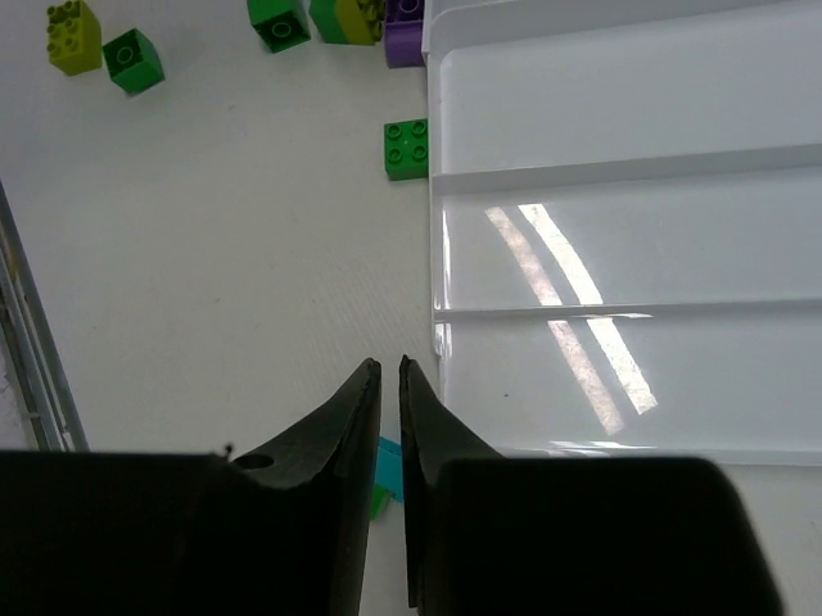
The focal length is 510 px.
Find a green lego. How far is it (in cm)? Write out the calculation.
Location: (406, 137)
Edge pixels: (405, 123), (407, 179)
Apparent span = sqrt((407 - 405)^2 + (179 - 123)^2) = 56 px
Physical span: about 3.5 cm
Depth = focal length * physical span / apparent span = 510 * 3.5 / 56 = 31.9 cm
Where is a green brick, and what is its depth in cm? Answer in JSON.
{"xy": [278, 19], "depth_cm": 34.5}
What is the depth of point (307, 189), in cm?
34.7
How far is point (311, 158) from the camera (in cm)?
35.0
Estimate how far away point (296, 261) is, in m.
0.342
